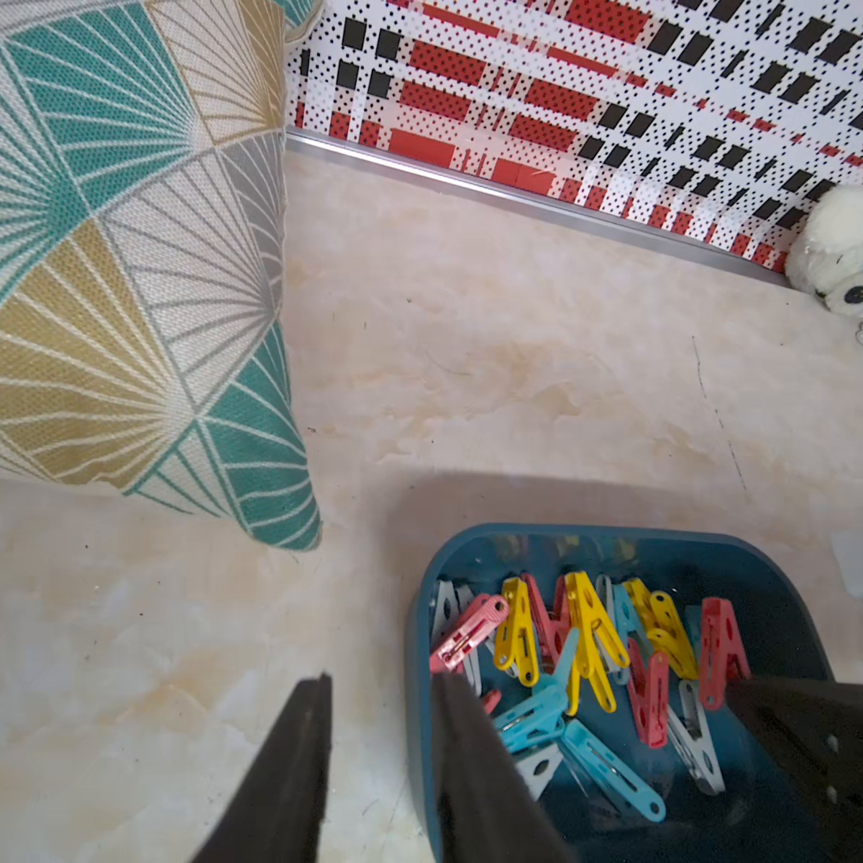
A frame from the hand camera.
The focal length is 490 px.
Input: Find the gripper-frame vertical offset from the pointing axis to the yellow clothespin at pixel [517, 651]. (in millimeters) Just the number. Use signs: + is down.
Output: 156
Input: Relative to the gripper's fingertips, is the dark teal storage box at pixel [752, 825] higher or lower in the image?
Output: lower
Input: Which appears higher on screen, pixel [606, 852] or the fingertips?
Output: the fingertips
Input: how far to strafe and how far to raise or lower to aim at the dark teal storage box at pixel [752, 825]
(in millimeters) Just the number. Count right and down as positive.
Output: (221, 239)
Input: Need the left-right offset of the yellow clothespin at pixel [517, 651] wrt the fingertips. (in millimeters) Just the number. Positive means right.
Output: 83
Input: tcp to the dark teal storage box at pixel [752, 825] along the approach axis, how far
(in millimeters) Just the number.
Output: 93
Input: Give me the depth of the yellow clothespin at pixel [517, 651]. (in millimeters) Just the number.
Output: 291
